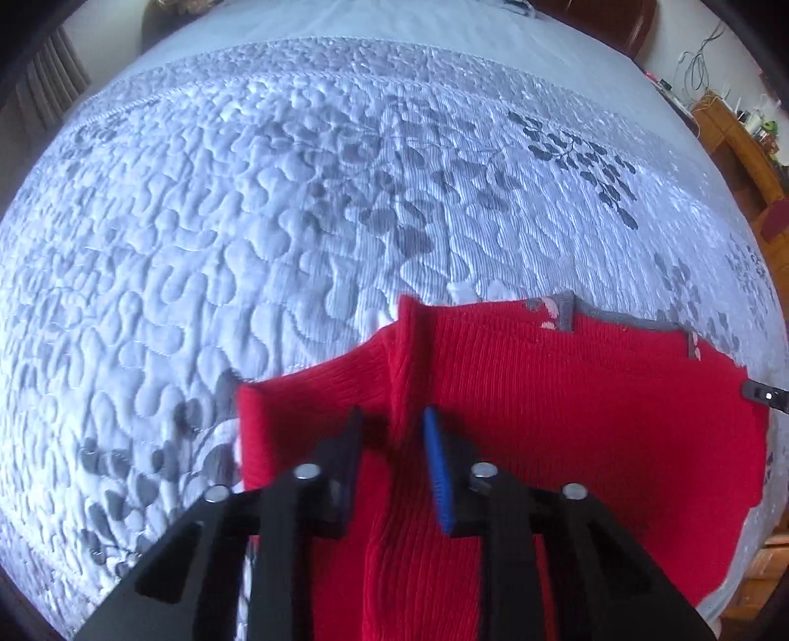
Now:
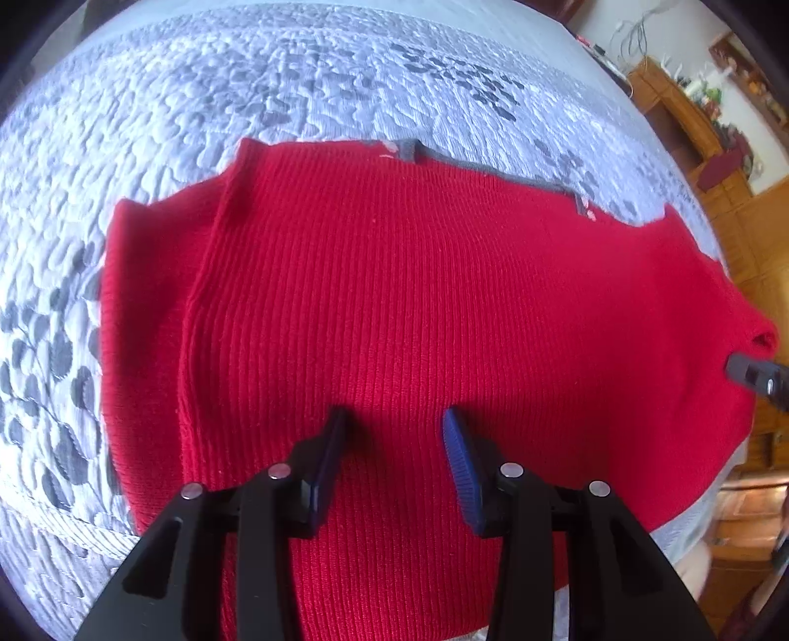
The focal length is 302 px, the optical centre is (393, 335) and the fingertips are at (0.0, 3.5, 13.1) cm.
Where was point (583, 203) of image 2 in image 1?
[693, 341]
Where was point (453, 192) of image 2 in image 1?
[601, 360]
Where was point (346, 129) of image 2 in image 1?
[497, 266]
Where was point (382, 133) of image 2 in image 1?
[532, 271]
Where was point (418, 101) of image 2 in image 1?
[555, 210]
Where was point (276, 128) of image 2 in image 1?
[419, 260]
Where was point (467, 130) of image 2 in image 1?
[603, 253]
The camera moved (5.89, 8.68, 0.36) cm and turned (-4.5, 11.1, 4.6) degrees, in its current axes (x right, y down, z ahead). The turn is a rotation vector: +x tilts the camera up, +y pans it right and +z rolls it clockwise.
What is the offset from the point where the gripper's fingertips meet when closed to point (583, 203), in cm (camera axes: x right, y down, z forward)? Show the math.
Same point in image 1: (693, 341)
Lens distortion: too large to triangulate
Depth by eye ~ 21.7 cm
Right of the camera ~ 17.4 cm
Down from the camera ~ -12.0 cm
Offset = (right, down, depth) - fingertips = (17.4, -12.0, 21.7) - (0.0, 3.5, 13.1) = (17.4, -15.5, 8.6) cm
Is that point where the fingertips would close? no
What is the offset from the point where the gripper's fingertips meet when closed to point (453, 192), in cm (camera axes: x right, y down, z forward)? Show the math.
Same point in image 1: (601, 360)
Lens distortion: too large to triangulate
Depth by eye ~ 17.2 cm
Right of the camera ~ 3.8 cm
Down from the camera ~ -9.0 cm
Offset = (right, down, depth) - fingertips = (3.8, -9.0, 17.2) - (0.0, 3.5, 13.1) = (3.8, -12.5, 4.1) cm
Is that point where the fingertips would close? no
